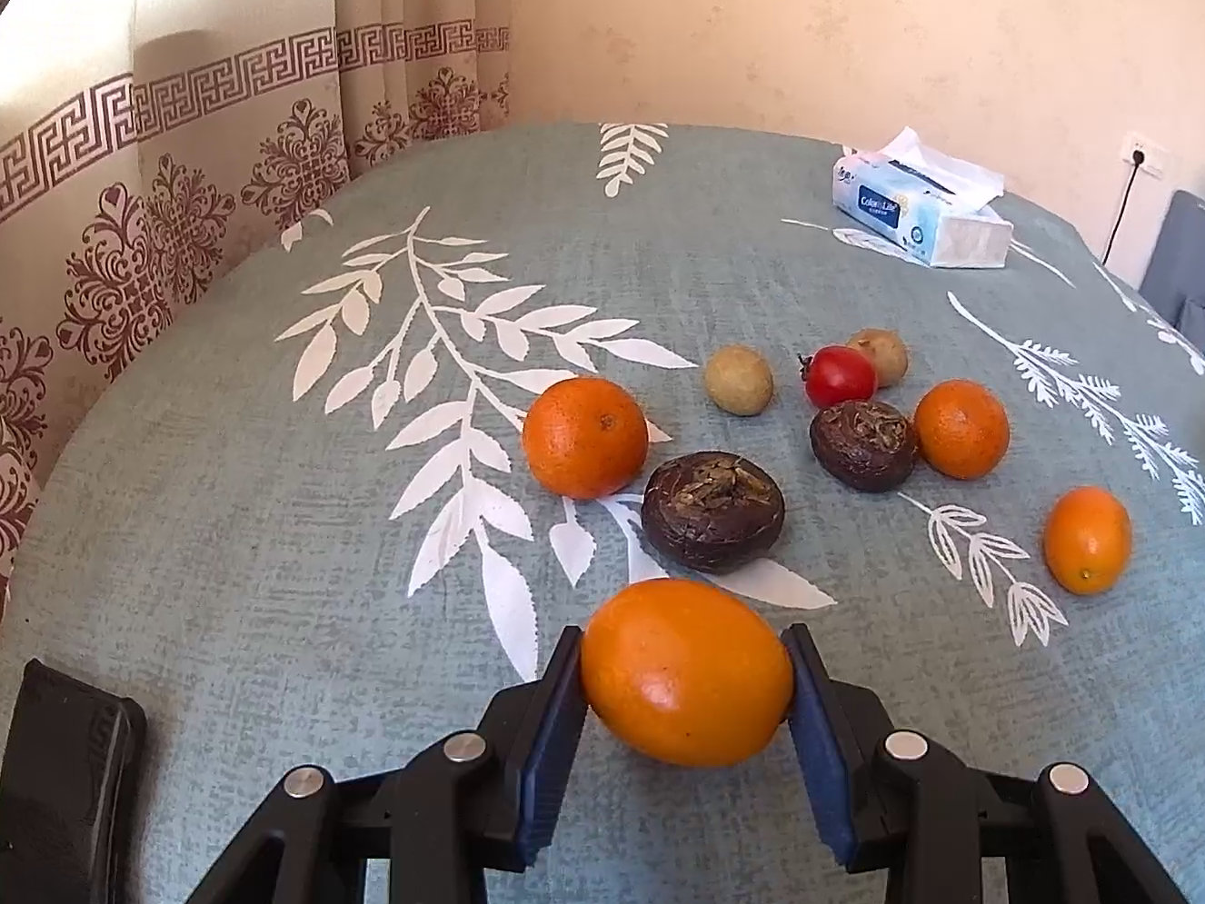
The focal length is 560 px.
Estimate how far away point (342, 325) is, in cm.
23.1
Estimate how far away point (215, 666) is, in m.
0.117
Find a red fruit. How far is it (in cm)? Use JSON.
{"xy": [839, 374], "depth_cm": 20.8}
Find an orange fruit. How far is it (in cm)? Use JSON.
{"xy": [682, 670], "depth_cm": 9.6}
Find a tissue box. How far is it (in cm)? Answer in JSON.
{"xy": [884, 194], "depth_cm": 34.9}
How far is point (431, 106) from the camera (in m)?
0.569
